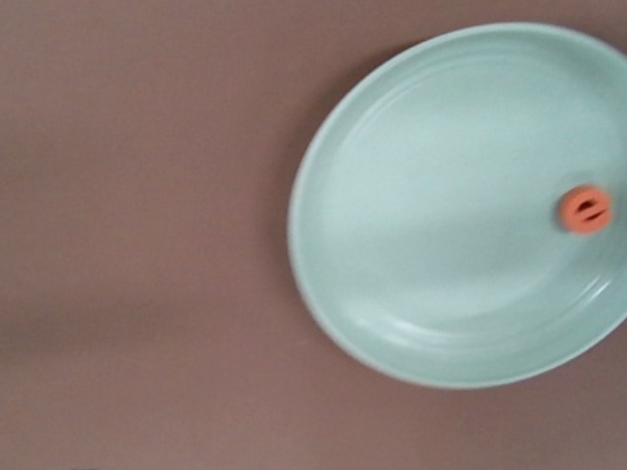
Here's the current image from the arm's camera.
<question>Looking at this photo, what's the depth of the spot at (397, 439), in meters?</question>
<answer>0.397 m.</answer>
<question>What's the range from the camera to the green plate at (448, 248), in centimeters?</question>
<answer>33.4 cm.</answer>
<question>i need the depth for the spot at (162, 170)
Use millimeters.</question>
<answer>318 mm.</answer>
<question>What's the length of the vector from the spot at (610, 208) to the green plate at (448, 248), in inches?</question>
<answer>3.4 in.</answer>
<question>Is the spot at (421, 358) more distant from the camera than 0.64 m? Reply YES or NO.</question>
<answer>NO.</answer>
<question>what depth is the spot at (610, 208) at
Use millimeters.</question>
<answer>318 mm.</answer>
